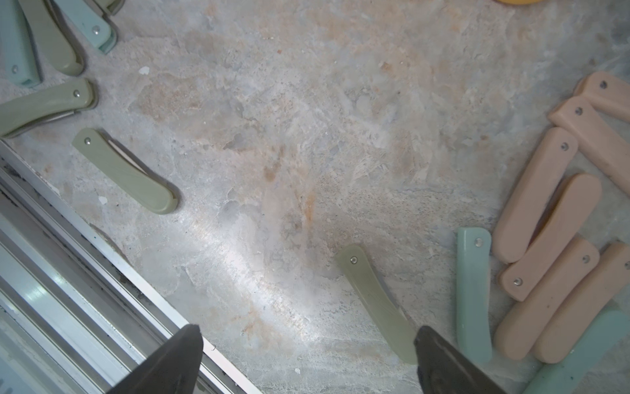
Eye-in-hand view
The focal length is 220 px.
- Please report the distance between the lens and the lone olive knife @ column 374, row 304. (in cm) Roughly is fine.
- It's about 17 centimetres away.
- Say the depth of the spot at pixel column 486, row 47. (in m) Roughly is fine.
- It's roughly 0.18 metres from the lens.
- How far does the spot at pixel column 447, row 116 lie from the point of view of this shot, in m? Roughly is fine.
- Close to 0.18 metres.
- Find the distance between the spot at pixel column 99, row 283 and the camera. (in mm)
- It's about 199 millimetres away.
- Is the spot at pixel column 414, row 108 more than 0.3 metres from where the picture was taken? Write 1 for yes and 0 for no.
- 0
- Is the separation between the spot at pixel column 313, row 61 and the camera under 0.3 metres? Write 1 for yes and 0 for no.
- 1
